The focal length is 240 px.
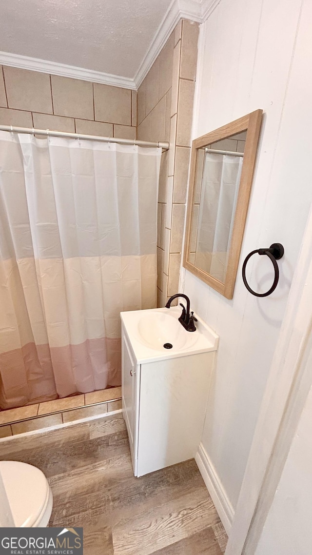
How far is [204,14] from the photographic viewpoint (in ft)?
3.54

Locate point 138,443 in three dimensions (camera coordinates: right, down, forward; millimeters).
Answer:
(-89, 829, 1193)

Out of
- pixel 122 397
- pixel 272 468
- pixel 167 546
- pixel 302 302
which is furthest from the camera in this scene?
pixel 122 397

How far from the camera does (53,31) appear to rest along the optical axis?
4.19 ft

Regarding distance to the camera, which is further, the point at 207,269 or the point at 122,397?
the point at 122,397

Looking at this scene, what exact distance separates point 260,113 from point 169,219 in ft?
2.30

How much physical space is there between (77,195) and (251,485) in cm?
142

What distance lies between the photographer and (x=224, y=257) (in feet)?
3.44

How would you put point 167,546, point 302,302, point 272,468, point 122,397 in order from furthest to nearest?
point 122,397 > point 167,546 > point 272,468 > point 302,302

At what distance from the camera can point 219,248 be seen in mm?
1093

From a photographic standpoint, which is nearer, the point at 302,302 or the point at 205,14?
the point at 302,302

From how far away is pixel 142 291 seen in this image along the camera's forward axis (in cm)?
165

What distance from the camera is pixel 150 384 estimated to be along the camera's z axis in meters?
1.09

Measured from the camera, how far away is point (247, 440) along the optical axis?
95 cm

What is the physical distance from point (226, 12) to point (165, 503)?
2.21 m

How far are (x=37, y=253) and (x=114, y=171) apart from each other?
24.8 inches

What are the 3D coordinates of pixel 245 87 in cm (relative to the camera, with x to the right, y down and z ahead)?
(32, -68, 85)

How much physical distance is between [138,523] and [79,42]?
8.30 ft

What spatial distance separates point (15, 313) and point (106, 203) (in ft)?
2.83

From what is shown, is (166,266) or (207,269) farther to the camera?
(166,266)

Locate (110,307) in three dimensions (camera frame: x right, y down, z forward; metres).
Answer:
(-0.30, 0.20, 1.59)

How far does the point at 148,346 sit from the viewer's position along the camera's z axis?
1.12 meters

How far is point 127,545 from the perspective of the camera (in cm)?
105
